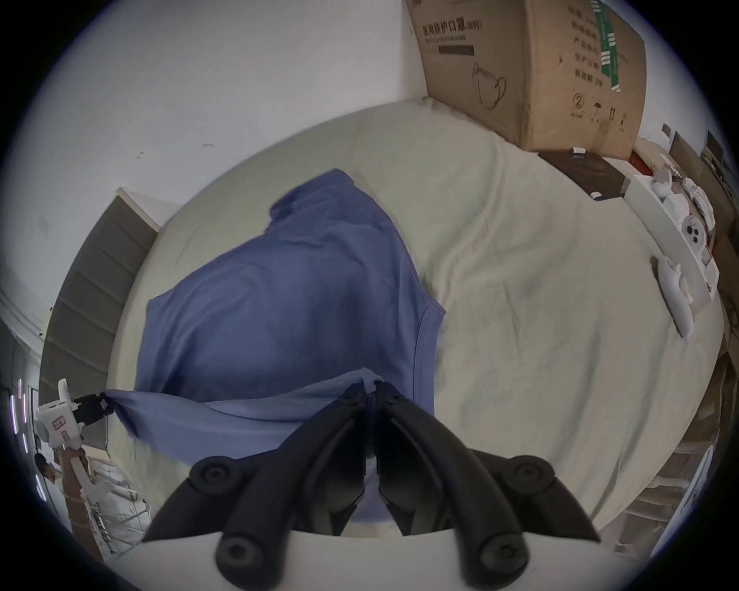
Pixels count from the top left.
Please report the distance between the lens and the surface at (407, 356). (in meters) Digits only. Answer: 0.188
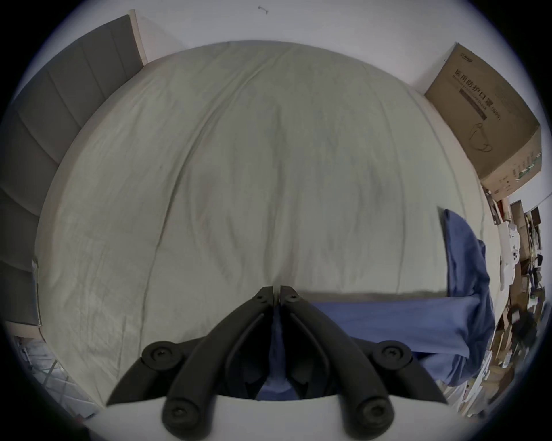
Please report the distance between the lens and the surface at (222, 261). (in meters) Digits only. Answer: 0.128
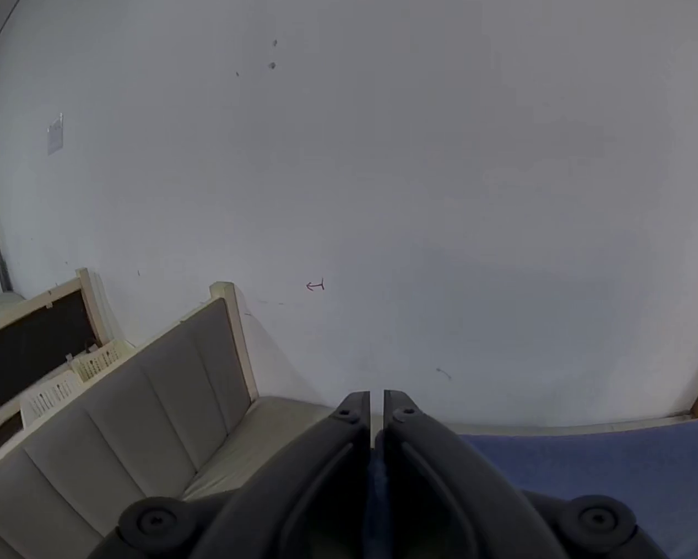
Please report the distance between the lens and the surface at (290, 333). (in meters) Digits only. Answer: 0.859
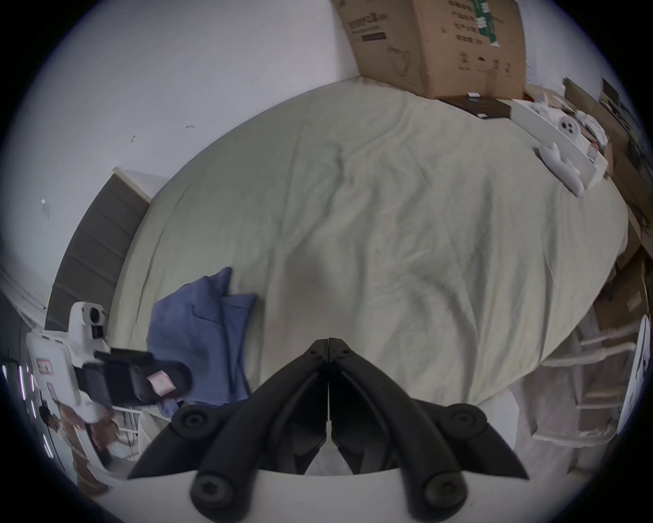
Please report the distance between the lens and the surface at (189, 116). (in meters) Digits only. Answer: 0.646
